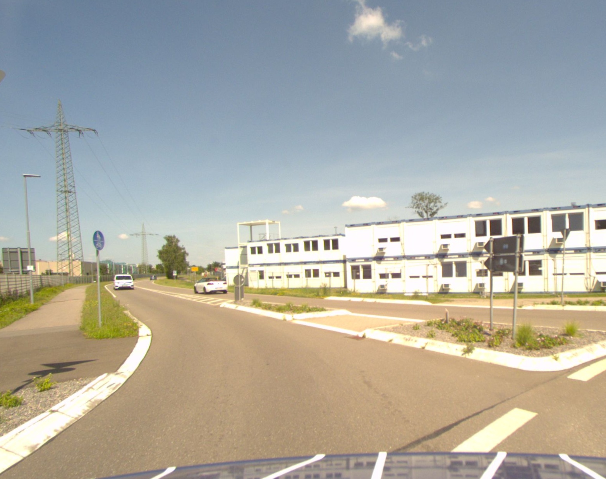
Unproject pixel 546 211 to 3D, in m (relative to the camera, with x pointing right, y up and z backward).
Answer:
(15.60, 1.99, -20.15)

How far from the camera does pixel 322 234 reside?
37689 millimetres

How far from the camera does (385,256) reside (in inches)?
1043

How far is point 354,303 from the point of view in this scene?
18.6 meters

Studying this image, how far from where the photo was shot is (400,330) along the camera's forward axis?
853 centimetres

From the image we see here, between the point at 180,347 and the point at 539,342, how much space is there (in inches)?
313

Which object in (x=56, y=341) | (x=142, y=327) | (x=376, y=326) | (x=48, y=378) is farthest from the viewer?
(x=142, y=327)

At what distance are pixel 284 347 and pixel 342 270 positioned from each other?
2825cm

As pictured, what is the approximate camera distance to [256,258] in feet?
140

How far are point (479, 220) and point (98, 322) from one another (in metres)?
21.3

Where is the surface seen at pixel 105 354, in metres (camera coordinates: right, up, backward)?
(-4.21, -2.58, -8.77)

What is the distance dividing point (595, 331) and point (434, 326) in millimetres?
4045

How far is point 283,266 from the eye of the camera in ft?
133

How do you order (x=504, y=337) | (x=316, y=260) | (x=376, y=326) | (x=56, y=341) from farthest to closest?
(x=316, y=260), (x=56, y=341), (x=376, y=326), (x=504, y=337)

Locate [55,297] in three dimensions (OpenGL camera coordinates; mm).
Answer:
(-20494, -5233, -35538)

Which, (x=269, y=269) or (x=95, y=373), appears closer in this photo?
(x=95, y=373)

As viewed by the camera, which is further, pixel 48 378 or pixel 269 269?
pixel 269 269

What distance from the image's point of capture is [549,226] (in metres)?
20.0

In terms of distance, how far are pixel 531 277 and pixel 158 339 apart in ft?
69.7

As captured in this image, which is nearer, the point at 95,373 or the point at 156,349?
the point at 95,373

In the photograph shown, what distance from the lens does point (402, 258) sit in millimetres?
25657

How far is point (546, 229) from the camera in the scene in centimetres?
2005

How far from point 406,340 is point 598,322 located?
242 inches
